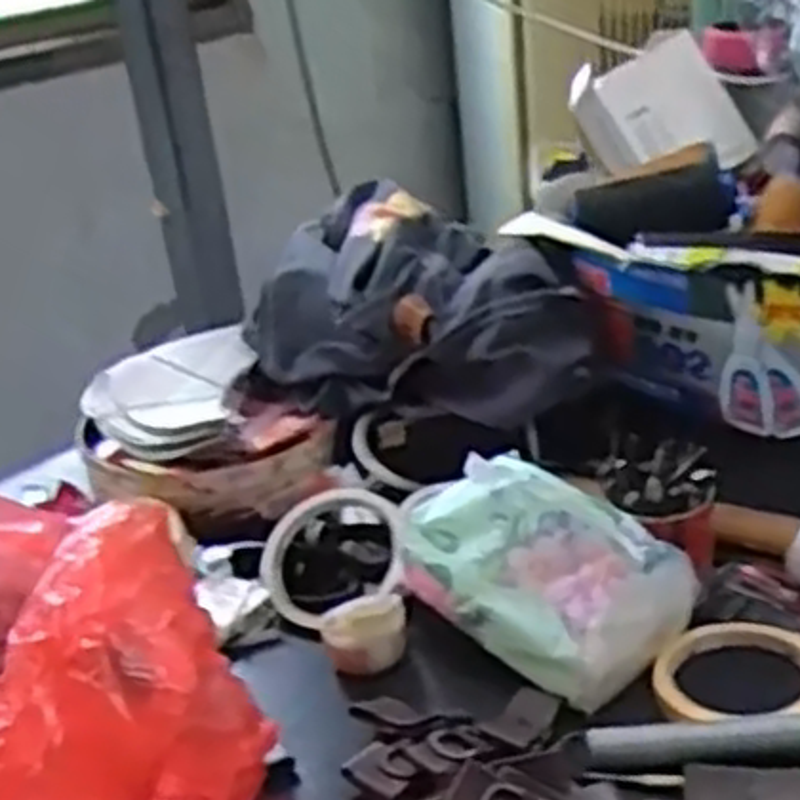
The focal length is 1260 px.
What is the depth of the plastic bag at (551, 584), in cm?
70.6
